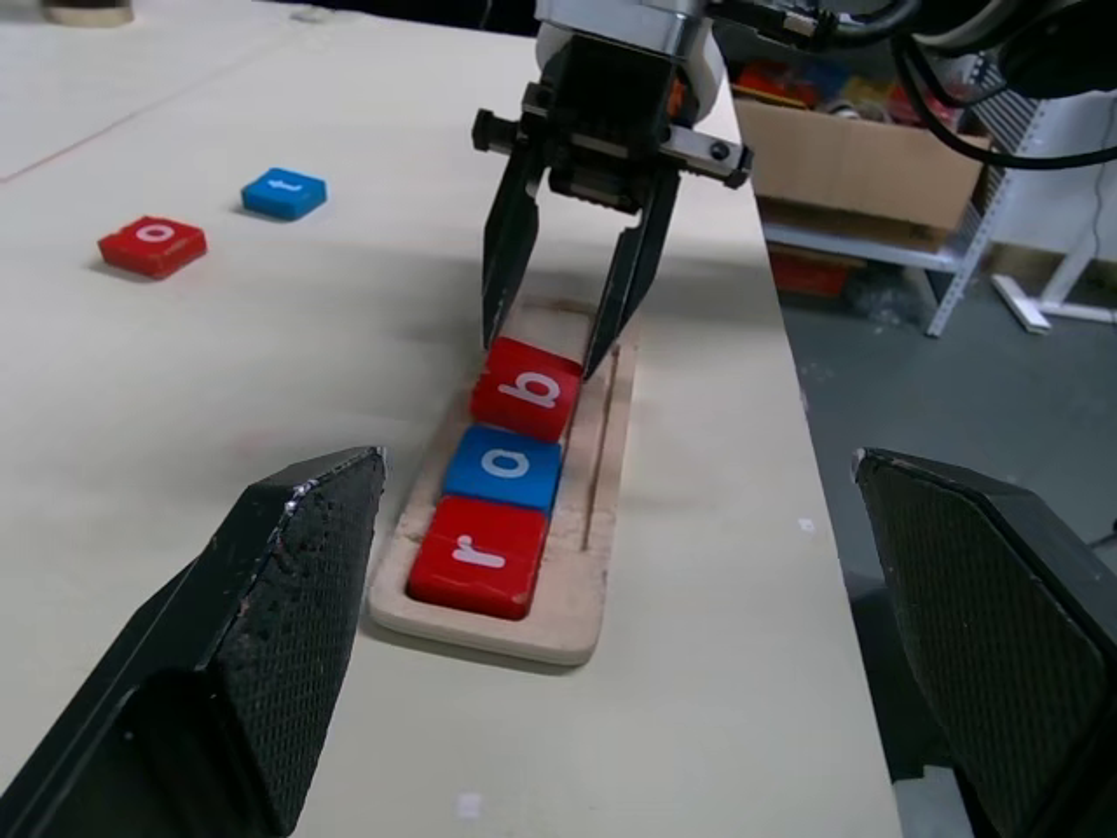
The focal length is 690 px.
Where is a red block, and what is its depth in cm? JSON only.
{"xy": [479, 557], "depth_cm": 18.1}
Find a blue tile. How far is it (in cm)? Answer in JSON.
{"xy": [498, 467], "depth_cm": 20.8}
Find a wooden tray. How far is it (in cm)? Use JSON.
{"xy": [561, 629], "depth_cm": 17.3}
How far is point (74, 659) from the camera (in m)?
0.157
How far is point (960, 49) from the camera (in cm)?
26.8
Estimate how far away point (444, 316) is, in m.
0.284
